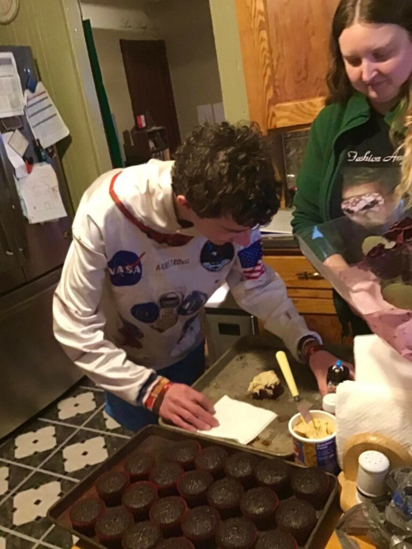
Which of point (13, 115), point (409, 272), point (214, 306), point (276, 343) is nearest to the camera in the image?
point (409, 272)

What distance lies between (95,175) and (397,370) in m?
2.30

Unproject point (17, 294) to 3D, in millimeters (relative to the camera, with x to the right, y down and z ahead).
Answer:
(-893, 93, 2451)

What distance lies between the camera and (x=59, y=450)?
234 cm

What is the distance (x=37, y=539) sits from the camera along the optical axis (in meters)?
1.88

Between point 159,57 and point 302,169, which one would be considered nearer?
point 302,169

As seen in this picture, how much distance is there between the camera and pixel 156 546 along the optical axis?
746 millimetres

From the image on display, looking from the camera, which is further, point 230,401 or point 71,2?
point 71,2

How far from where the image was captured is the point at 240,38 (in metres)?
2.03

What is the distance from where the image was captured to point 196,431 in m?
1.00

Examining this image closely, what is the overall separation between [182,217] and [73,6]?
1.96 meters

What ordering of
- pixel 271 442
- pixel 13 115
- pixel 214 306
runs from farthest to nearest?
pixel 13 115 > pixel 214 306 > pixel 271 442

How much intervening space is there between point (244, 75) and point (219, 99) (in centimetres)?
220

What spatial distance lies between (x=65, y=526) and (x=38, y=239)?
1914 millimetres

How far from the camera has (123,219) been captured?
3.67 ft

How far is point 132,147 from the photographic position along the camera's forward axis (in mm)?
3973

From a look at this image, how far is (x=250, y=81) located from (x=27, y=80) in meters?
1.12

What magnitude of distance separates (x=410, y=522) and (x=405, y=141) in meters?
0.72

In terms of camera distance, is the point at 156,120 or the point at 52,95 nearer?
the point at 52,95

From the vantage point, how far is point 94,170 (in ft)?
9.02

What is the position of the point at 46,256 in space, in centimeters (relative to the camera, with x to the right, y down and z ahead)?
(-80, -9, 258)

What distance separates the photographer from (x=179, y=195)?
1039 mm

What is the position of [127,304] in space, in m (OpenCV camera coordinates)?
(-0.18, 0.07, 1.21)
